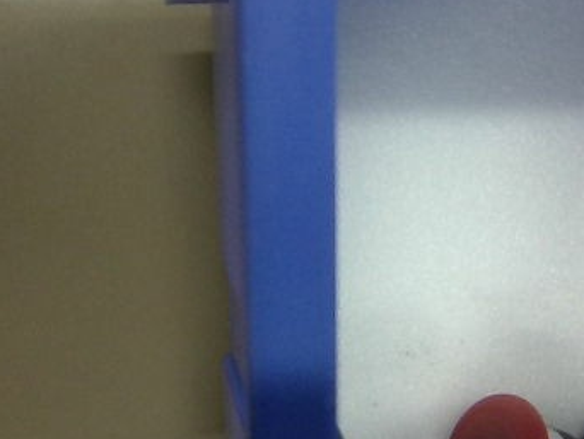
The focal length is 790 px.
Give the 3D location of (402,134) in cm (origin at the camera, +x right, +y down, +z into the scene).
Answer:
(2.9, -2.3, 21.4)

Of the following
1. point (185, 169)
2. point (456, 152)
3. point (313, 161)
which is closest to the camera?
point (313, 161)

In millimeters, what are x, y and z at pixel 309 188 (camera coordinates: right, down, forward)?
(2, -4, 90)

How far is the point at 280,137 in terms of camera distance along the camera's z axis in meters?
0.088

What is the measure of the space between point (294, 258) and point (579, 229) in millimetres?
157

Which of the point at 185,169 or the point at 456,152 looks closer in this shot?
the point at 456,152

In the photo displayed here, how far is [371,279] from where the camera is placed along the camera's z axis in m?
0.220

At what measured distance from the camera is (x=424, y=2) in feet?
0.688

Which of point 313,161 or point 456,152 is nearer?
point 313,161

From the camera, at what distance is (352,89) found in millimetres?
210

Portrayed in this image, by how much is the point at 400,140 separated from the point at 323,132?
0.422ft

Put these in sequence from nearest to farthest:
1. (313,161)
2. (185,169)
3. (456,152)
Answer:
(313,161), (456,152), (185,169)

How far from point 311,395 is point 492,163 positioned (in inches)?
5.40

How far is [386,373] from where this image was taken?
227 millimetres

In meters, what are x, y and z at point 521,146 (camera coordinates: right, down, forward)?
(0.062, -0.020, 0.220)

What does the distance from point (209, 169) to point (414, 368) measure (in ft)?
0.303

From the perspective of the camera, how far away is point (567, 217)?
225 mm

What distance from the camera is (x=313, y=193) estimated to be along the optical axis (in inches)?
3.54

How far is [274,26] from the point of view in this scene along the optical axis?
0.085m

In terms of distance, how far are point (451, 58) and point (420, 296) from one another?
0.214ft

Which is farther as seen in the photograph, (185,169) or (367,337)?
(185,169)

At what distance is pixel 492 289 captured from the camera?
0.226 metres

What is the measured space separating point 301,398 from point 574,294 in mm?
154
